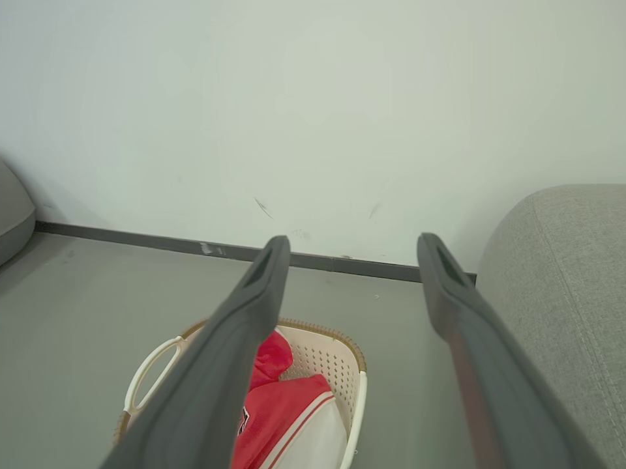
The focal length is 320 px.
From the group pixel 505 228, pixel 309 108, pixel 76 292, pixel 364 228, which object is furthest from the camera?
pixel 76 292

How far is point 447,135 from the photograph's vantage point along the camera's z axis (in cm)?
50.6

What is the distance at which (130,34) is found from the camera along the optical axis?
1.904ft

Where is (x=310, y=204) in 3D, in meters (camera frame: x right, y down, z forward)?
(-0.003, -0.064, 0.684)

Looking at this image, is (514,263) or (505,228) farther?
(505,228)

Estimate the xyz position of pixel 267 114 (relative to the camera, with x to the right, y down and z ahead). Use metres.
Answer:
(-0.081, -0.216, 0.590)

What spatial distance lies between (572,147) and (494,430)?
1.847ft

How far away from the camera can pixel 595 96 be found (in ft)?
1.333

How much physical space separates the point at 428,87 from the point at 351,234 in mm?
329

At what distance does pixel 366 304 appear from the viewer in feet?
2.291

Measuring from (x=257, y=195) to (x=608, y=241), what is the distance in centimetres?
59.4

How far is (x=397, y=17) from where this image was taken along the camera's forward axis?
1.424ft

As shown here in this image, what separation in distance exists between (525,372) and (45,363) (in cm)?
87.5

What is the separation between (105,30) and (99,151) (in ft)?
0.952

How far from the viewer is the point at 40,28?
632 mm

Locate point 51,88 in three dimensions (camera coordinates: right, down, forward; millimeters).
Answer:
(-562, -315, 718)

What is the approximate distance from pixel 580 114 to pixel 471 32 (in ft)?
0.641

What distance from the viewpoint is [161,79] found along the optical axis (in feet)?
2.018

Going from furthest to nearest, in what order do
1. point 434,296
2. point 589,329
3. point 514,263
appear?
point 514,263, point 589,329, point 434,296

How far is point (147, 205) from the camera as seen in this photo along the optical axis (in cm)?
85.2

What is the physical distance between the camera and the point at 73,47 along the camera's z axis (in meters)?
0.636

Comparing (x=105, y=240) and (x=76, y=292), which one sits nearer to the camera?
(x=76, y=292)
